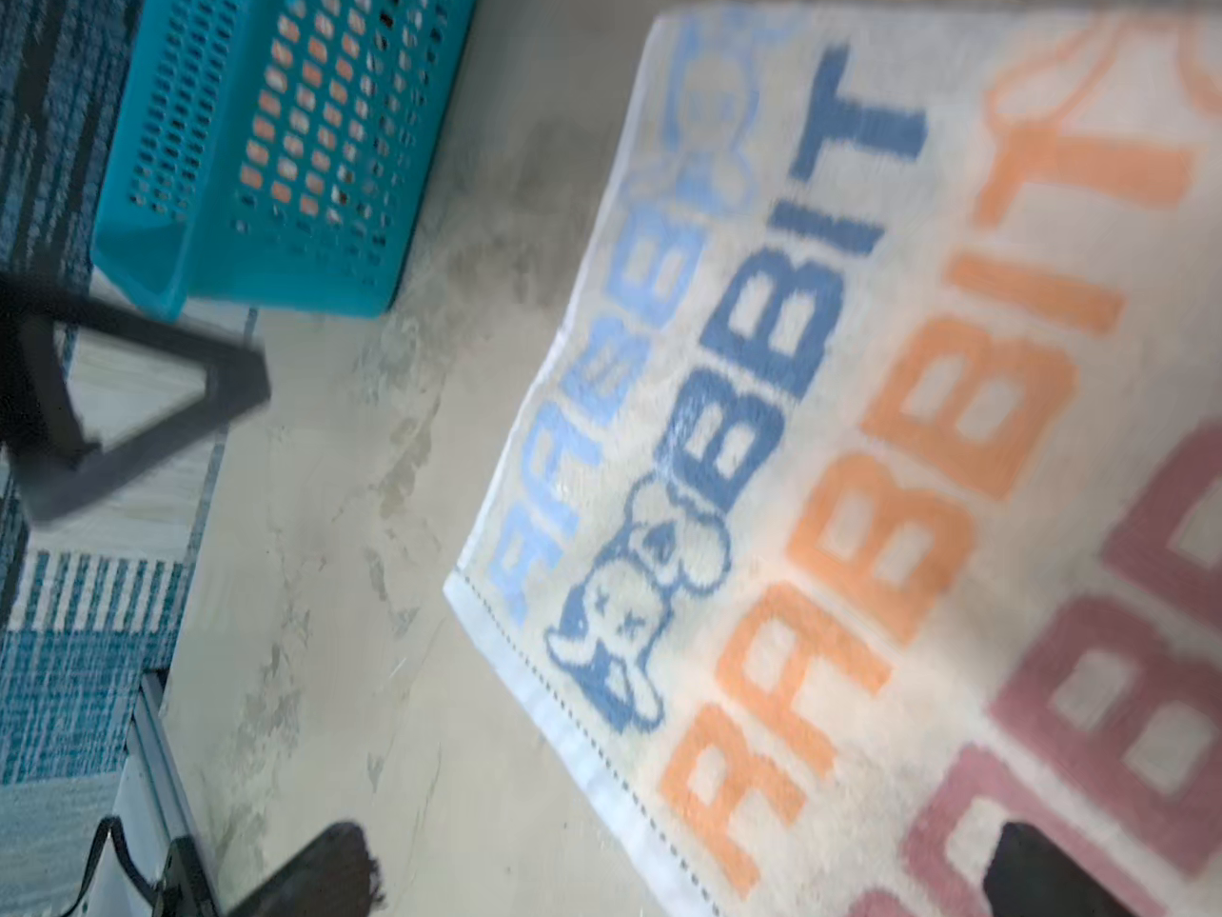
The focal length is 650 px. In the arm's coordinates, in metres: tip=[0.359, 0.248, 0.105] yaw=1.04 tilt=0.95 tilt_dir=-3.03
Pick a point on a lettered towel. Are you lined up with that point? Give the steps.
Lettered towel: pixel (1049, 475)
Where the gripper would land if lowered straight down: (903, 784)
Error right in the picture ~ 0.042 m
Error up in the picture ~ 0.067 m
Picture right, in the arm's axes = (cos(yaw), sin(yaw)) = (cos(1.04), sin(1.04)) = (0.506, 0.862)
Picture up, in the arm's axes = (-sin(yaw), cos(yaw)) = (-0.862, 0.506)
Move = error right * picture right + error up * picture up = 0.042 * (0.506, 0.862) + 0.067 * (-0.862, 0.506) = (-0.037, 0.070) m
Target = tip + move = (0.359, 0.248) + (-0.037, 0.070) = (0.322, 0.318) m
Length of the move = sqrt((-0.037)**2 + 0.070**2) = 0.079 m
Lined up (within 0.02 m)? 0.079 >= 0.02, so no
